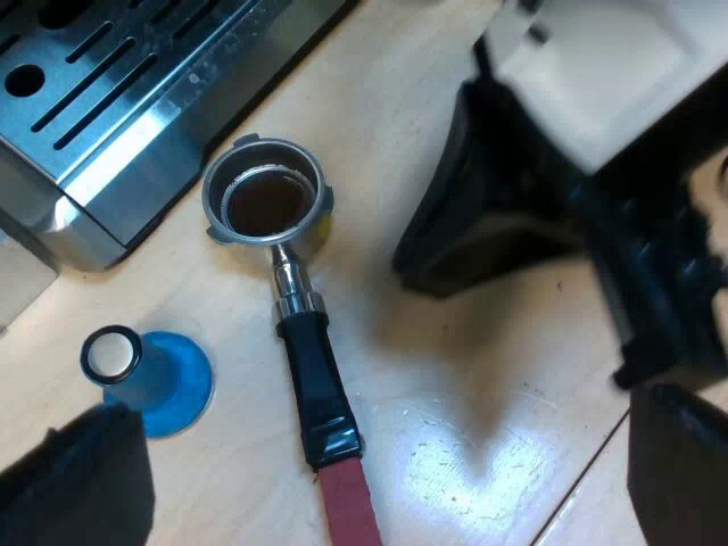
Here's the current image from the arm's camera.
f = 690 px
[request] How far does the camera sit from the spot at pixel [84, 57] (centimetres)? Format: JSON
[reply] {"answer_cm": 33.6}
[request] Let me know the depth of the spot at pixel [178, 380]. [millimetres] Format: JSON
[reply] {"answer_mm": 318}
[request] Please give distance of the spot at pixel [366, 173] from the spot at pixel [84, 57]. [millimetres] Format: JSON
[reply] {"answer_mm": 150}
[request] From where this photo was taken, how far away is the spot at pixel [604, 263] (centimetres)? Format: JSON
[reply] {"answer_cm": 16.7}
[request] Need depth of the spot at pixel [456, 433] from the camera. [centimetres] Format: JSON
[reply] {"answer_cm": 33.1}
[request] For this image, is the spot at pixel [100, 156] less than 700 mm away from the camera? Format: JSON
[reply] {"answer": true}
